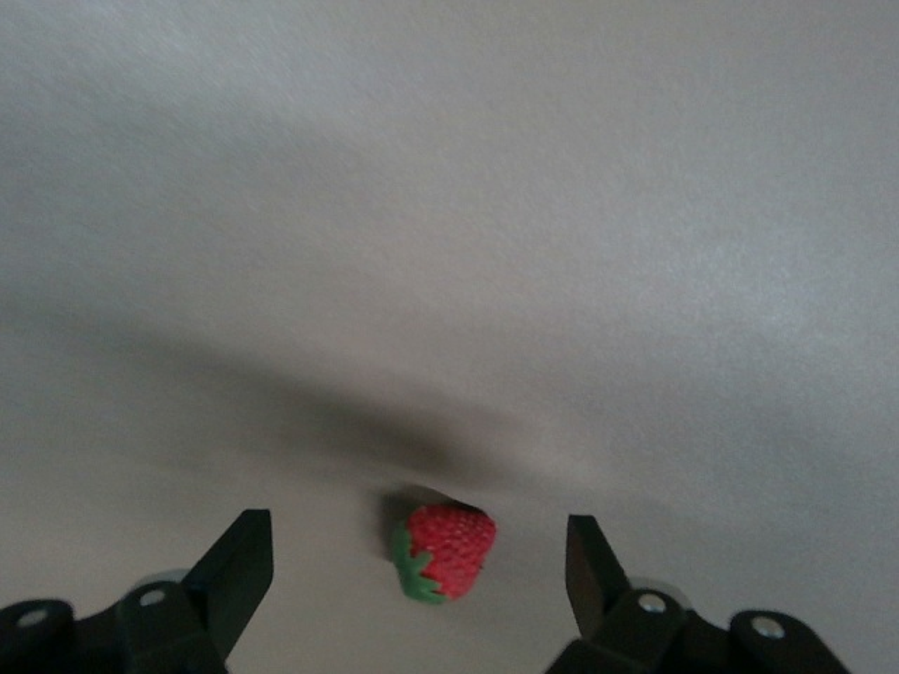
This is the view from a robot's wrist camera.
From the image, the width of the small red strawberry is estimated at 0.03m.
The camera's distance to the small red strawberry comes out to 0.17m.
